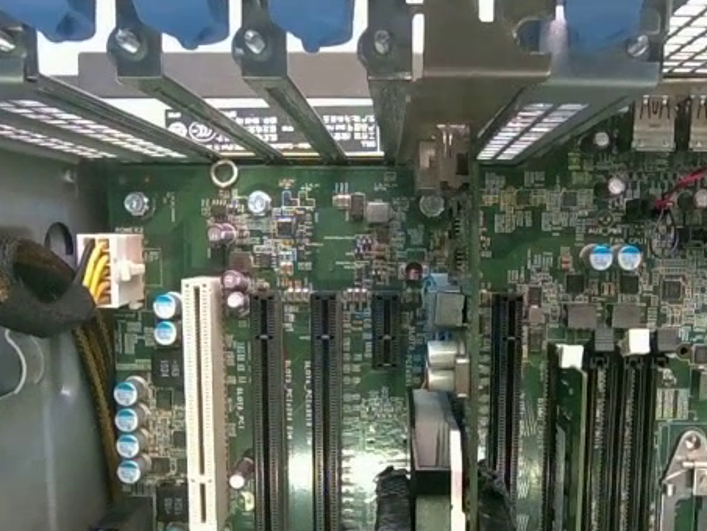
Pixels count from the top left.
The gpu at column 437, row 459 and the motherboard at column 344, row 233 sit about 10.0 cm from each other.
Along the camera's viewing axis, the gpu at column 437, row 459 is 12.9 cm out.
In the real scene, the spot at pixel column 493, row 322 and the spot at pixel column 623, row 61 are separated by 12.1 cm, point to point.
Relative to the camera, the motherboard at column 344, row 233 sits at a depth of 21.1 cm.
